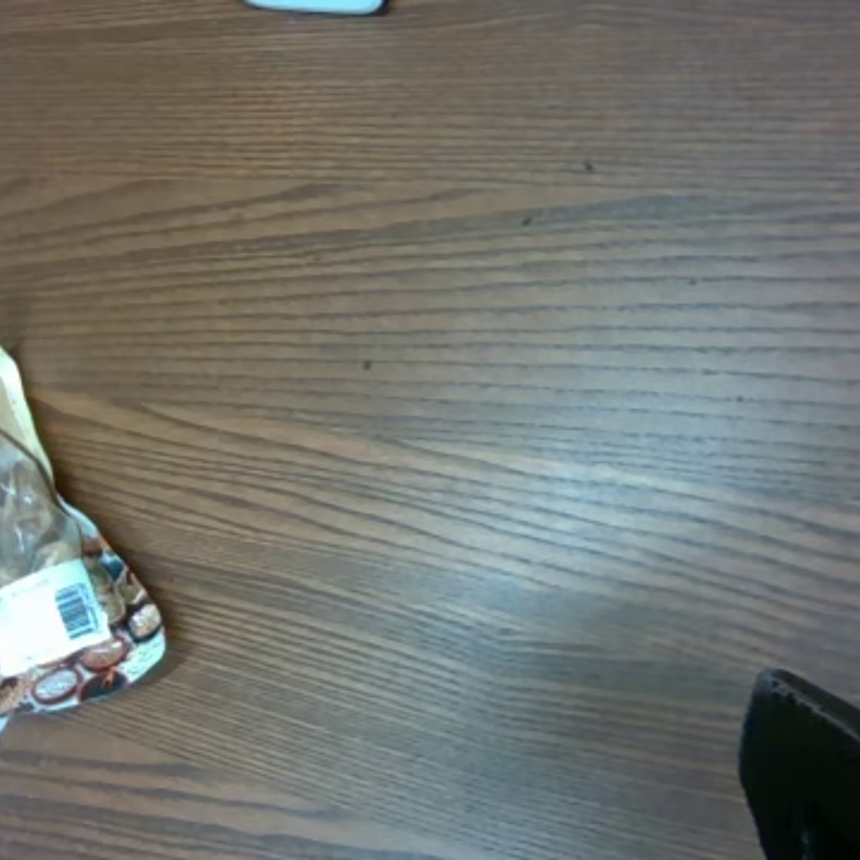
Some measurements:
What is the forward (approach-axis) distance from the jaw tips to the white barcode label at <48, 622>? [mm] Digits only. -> 209
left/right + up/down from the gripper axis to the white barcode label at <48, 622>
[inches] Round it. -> left 6, down 6
